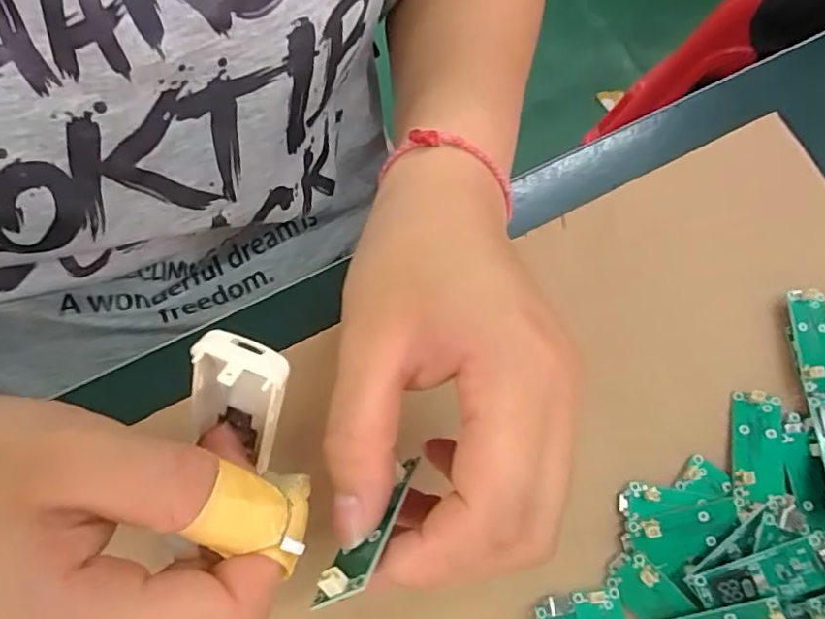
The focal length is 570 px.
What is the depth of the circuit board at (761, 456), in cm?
24.3
